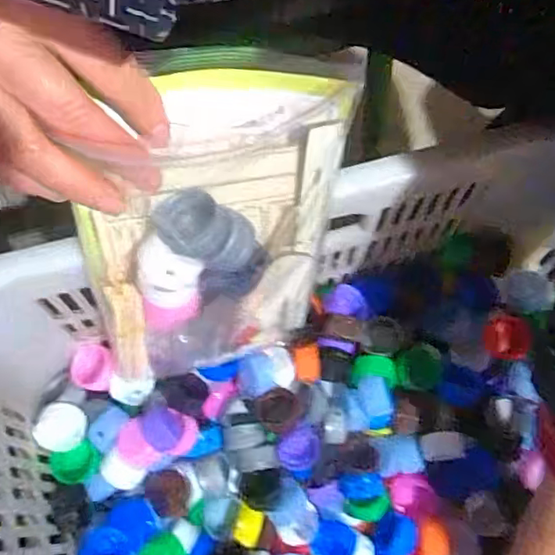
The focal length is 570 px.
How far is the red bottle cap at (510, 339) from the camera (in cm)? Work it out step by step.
Edges: (482, 336), (531, 336)
Actual size: about 3.8 cm
Apparent size = 531 - 482 = 49 px
Depth = focal length * actual size / apparent size = 570 * 3.8 / 49 = 44.2 cm
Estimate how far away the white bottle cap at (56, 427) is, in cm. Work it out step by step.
Edges: (33, 427), (87, 427)
Actual size: about 3.8 cm
Apparent size = 87 - 33 = 54 px
Depth = focal length * actual size / apparent size = 570 * 3.8 / 54 = 40.1 cm
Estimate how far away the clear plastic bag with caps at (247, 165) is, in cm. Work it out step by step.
Edges: (184, 51), (184, 370)
Actual size: about 17.6 cm
Apparent size = 370 - 51 = 319 px
Depth = focal length * actual size / apparent size = 570 * 17.6 / 319 = 31.4 cm
